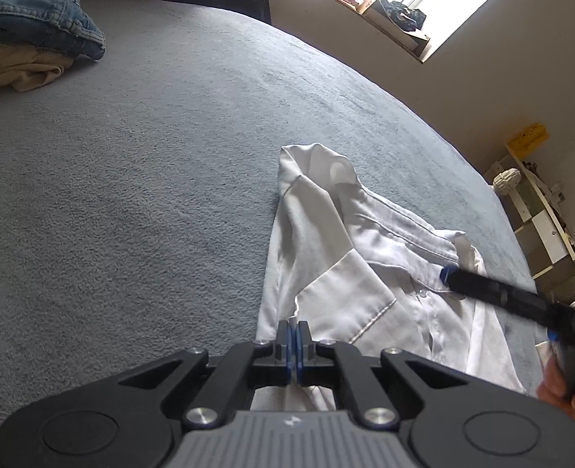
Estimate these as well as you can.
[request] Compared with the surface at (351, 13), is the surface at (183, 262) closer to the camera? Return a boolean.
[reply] true
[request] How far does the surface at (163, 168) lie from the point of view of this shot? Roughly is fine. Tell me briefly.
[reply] Around 0.19 m.
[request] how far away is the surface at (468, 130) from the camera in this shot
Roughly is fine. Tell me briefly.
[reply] The depth is 1.44 m.
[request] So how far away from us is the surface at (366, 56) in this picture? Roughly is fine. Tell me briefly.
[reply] 1.27 m from the camera.
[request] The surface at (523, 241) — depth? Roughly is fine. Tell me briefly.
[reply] 1.25 m from the camera.
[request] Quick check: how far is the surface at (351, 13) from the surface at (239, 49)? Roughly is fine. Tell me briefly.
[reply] Roughly 1.11 m.
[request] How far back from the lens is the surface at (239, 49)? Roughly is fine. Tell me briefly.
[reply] Depth: 0.40 m.
